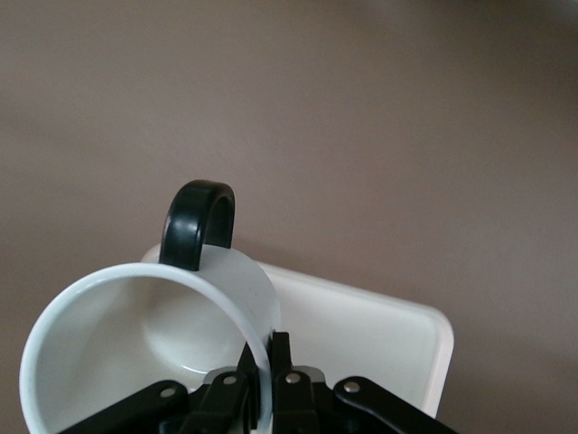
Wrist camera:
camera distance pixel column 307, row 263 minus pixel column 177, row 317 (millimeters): 134
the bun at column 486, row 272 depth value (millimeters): bun not found
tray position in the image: column 379, row 330
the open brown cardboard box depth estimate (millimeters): not visible
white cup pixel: column 135, row 335
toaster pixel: can't see any toaster
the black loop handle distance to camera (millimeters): 140
